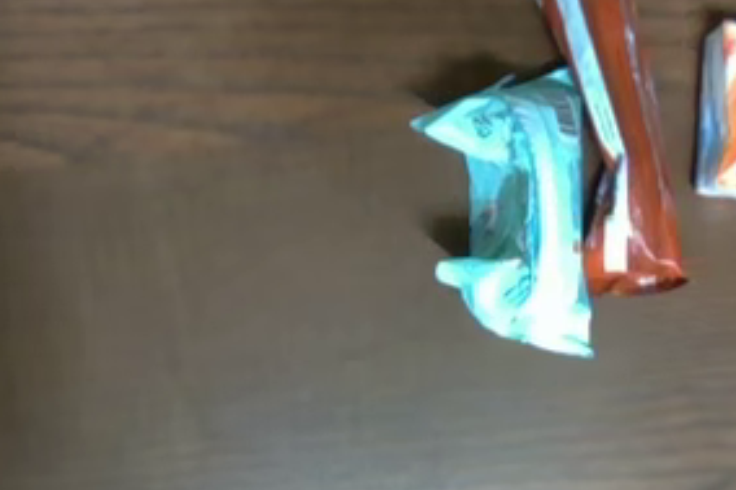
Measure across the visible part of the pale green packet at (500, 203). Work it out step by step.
Actual span ≈ 10.0 cm
Opposite edges: (496, 87), (506, 335)
Span in pixels = √((506 - 496)² + (335 - 87)²) = 248 px
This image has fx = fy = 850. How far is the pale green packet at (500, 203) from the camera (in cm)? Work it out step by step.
Depth = focal length × actual span / span in pixels = 850 × 10.0 / 248 = 34.3 cm
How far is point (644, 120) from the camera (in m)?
0.360
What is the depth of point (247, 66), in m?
0.370
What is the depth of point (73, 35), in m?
0.362
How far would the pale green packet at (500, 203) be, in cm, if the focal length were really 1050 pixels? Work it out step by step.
Depth = focal length × actual span / span in pixels = 1050 × 10.0 / 248 = 42.3 cm
